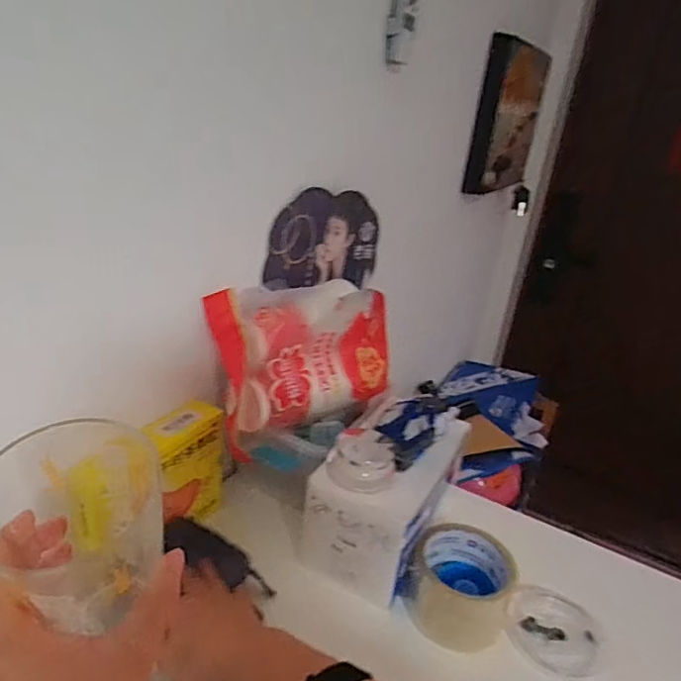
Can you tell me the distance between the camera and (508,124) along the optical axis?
1.191 m

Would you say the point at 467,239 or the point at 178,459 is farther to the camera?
the point at 467,239

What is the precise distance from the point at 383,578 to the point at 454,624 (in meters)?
0.068

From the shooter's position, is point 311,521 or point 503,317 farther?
point 503,317

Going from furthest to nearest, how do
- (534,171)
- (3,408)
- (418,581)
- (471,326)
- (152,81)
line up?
(471,326) > (534,171) > (152,81) > (3,408) > (418,581)

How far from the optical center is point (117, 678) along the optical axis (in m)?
0.246

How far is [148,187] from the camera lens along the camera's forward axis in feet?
2.913

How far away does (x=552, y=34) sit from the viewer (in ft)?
5.115

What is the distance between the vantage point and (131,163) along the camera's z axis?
86.9cm

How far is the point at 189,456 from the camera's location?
521mm

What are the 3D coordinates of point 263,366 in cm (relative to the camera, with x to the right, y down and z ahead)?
(-7.3, 2.5, 52.8)

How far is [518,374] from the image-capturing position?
5.064 ft

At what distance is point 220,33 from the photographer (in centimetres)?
85.2

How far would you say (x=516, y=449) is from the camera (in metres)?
1.084

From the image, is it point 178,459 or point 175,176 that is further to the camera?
point 175,176

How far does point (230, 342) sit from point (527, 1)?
4.701ft

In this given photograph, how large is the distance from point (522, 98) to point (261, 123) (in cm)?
65.1

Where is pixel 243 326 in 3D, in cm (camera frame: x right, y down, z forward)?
(-9.1, -1.4, 52.3)

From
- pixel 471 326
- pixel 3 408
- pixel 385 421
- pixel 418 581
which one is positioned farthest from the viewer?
pixel 471 326

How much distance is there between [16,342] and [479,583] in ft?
2.288

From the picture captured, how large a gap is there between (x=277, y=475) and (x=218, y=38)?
0.680 metres

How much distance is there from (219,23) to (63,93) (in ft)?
0.835

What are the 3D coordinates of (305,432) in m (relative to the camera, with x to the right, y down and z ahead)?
(-0.036, 0.094, 0.565)
